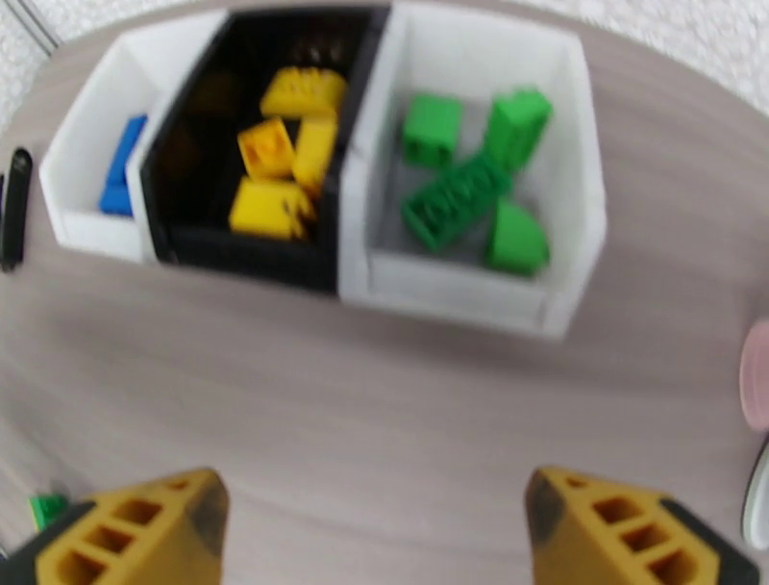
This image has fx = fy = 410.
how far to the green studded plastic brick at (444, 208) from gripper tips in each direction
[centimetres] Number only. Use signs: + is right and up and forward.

+3.4, +2.6, +16.5

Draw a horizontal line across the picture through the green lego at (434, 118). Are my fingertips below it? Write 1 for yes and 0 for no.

1

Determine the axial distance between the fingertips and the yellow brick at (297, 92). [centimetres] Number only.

23.5

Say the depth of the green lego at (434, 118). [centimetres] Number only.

22.6

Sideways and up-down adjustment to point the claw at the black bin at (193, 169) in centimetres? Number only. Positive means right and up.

-12.1, +5.2

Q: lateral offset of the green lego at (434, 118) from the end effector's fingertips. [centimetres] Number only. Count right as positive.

+3.0

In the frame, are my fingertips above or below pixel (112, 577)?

above

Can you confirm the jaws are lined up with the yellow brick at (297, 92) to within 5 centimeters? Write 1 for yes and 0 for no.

0

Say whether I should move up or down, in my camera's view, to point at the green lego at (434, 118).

up

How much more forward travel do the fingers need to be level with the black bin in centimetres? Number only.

18.0

